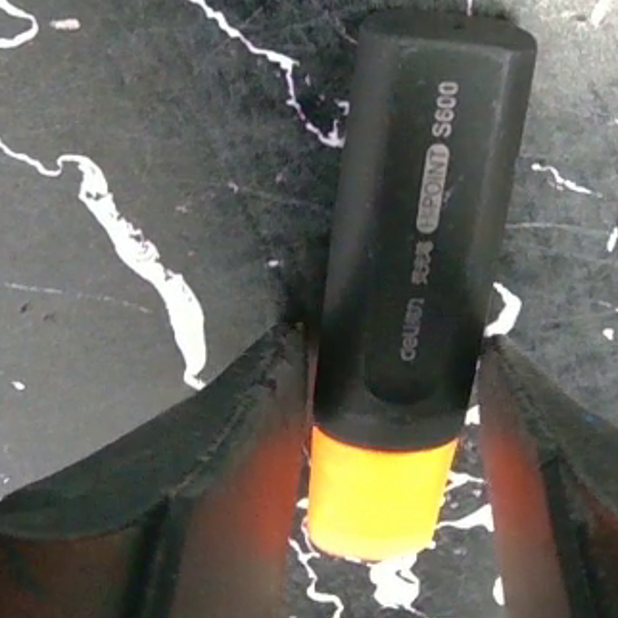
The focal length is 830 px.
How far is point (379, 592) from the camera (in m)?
0.201
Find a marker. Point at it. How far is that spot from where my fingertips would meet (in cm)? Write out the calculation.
Where the fingertips would meet: at (388, 344), depth ~ 14.9 cm
Marker: at (442, 64), depth ~ 10.8 cm
Forward = object depth - fingertip depth = 10.8 - 14.9 = -4.1 cm
Right of the fingertips ~ 0.8 cm
Down from the fingertips ~ -4.1 cm
Straight-line distance = sqrt(forward**2 + right**2 + down**2) = sqrt((-4.1)**2 + 0.8**2 + (-4.1)**2) = 5.9 cm
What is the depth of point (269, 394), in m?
0.109
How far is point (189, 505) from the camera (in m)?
0.071
